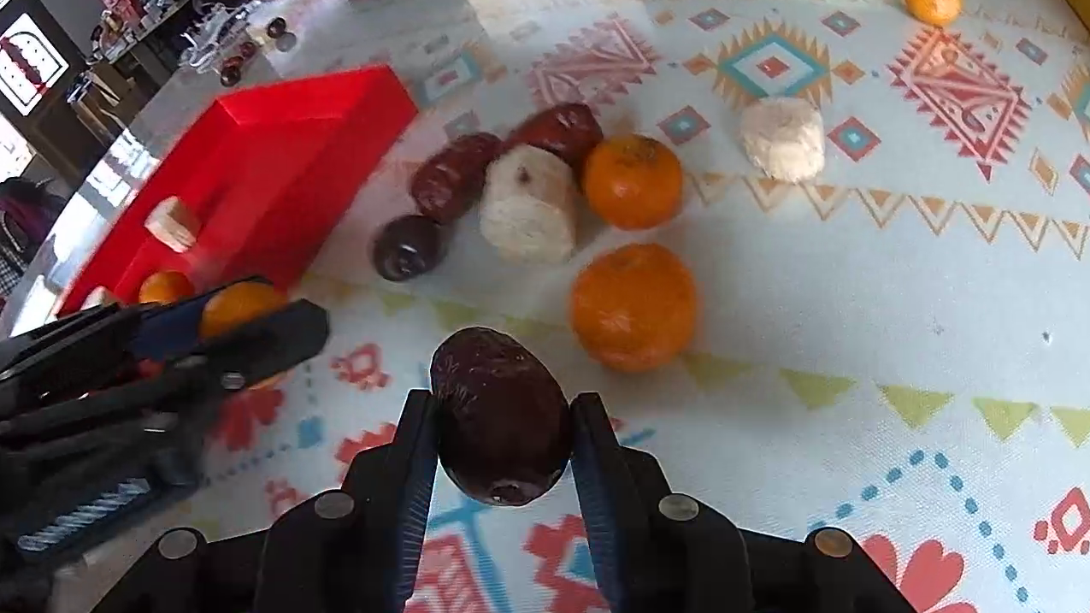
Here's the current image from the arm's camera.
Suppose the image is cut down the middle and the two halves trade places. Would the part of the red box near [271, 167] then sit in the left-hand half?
No.
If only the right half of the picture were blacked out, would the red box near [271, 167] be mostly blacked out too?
No.
